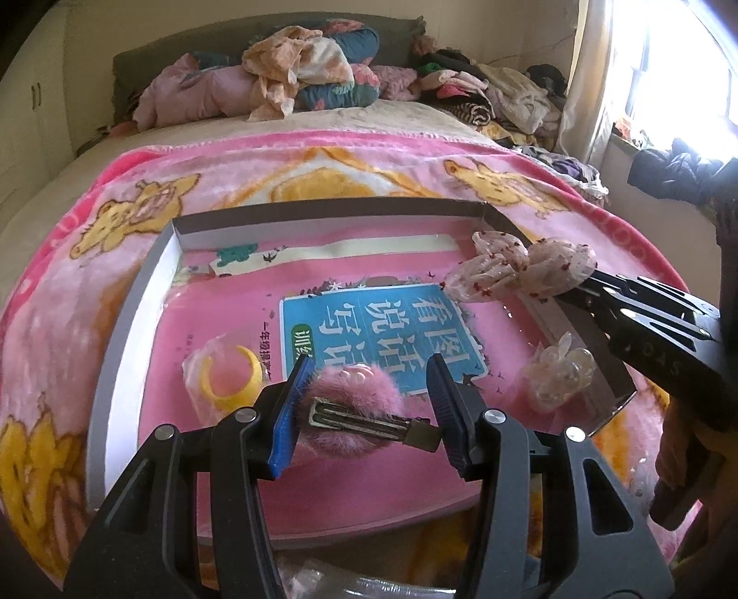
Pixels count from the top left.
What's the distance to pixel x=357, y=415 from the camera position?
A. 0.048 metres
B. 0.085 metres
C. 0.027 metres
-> B.
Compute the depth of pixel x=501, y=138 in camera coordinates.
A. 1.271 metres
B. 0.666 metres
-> A.
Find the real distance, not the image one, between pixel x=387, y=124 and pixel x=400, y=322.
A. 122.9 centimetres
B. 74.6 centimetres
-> B.
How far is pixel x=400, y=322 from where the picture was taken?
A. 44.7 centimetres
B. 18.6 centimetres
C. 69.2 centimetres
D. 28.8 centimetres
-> B.
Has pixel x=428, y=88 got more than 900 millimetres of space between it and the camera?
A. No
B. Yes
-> B.
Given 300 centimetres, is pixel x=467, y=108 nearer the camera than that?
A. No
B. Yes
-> B.
